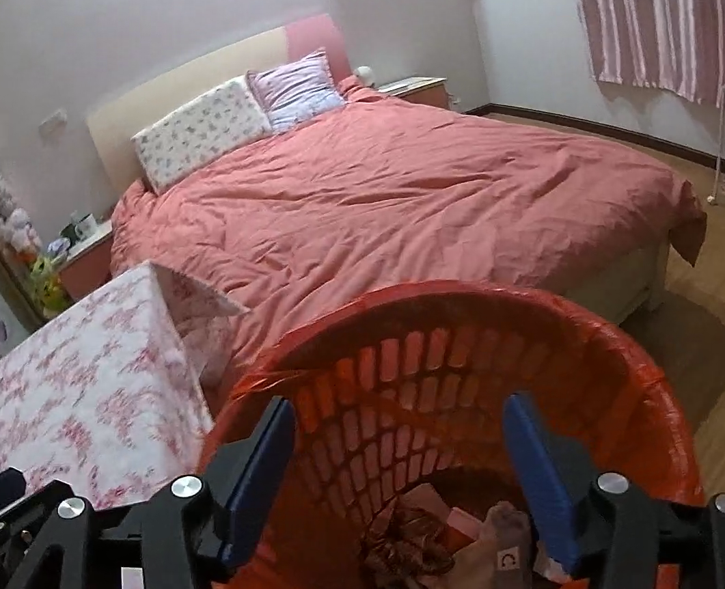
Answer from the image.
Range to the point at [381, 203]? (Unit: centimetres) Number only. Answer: 103
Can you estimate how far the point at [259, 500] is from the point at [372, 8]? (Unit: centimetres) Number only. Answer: 278
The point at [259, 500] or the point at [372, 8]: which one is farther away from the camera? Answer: point at [372, 8]
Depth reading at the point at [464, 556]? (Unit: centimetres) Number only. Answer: 32
